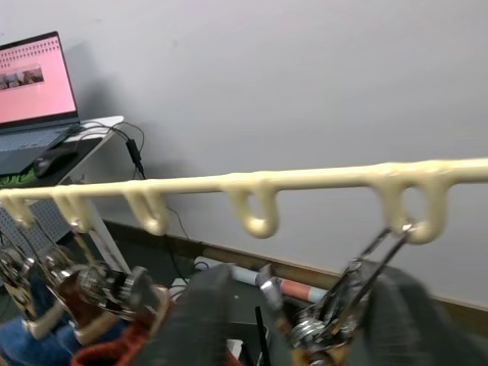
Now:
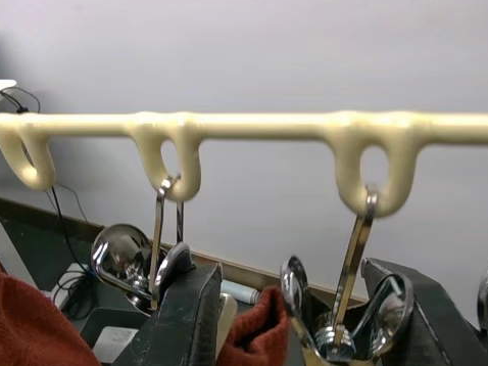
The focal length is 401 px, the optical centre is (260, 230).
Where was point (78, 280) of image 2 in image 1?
[181, 294]
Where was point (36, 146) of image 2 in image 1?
moved
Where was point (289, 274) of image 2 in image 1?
moved
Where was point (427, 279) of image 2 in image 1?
on the gripper
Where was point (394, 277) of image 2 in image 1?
on the gripper
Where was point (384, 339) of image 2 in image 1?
on the gripper
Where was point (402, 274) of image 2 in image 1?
on the gripper
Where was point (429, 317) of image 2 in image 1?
on the gripper
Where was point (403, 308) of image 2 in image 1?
on the gripper
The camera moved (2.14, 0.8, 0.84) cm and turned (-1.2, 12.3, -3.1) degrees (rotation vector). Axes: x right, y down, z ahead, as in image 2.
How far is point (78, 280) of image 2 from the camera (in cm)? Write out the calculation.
In image 1: (181, 294)
Lens distortion: small
Without the rotation = (181, 294) rotated by (1.2, -12.3, 3.1) degrees = (83, 282)
Shift in x = 83 - 78 = 5 px, too small to triangulate
Estimated depth ≈ 112.7 cm
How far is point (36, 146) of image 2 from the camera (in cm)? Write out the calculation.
In image 1: it moved, so can't triangulate
Estimated depth ≈ 9.5 cm
